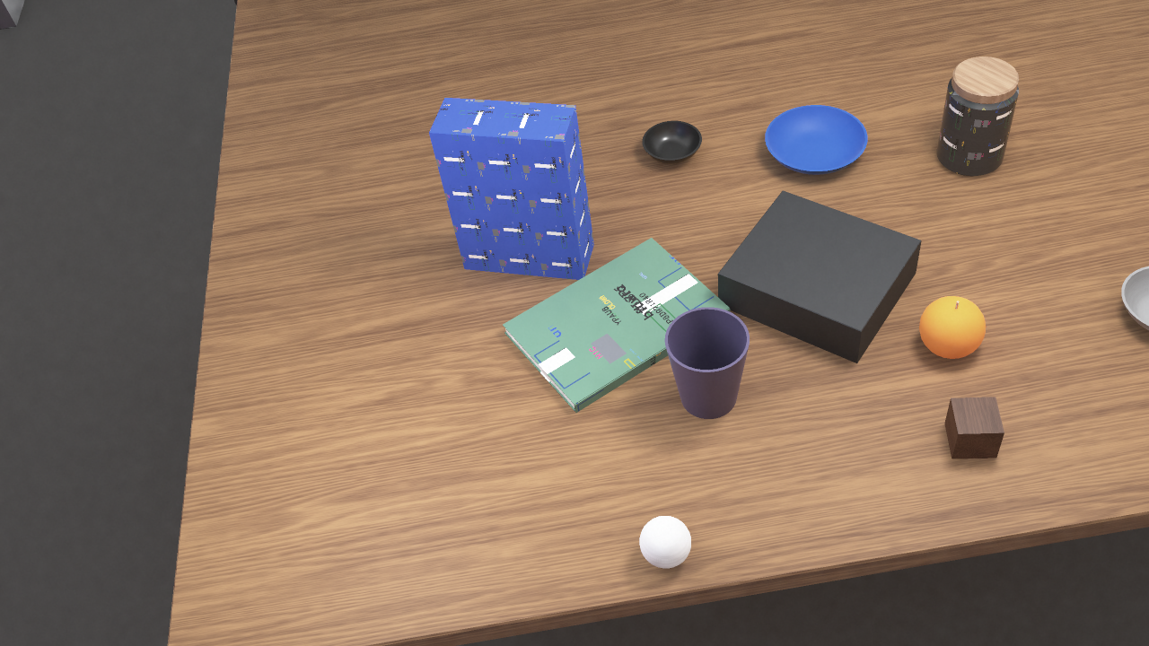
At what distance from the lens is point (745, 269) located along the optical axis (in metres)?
1.293

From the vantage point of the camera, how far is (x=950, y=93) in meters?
1.369

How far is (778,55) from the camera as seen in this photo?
162.6 centimetres

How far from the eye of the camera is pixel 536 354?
1298 millimetres

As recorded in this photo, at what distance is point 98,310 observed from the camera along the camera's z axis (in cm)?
237.9

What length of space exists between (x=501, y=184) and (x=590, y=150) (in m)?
0.278

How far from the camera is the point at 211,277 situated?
1456 mm

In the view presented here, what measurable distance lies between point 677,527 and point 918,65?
0.816 m

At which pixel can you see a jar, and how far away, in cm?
(977, 116), 135.3 cm

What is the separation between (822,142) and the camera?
4.898 feet

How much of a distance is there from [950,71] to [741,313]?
1.702 feet

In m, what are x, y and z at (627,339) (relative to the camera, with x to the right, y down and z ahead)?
(0.059, 0.019, 1.299)

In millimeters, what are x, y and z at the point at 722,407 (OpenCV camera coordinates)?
(156, 90, 1219)

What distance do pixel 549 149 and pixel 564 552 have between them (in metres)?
0.423

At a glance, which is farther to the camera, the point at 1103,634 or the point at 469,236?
the point at 1103,634

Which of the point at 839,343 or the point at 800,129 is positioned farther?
the point at 800,129

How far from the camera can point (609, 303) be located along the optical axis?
1336 millimetres

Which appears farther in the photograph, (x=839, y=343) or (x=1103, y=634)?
(x=1103, y=634)
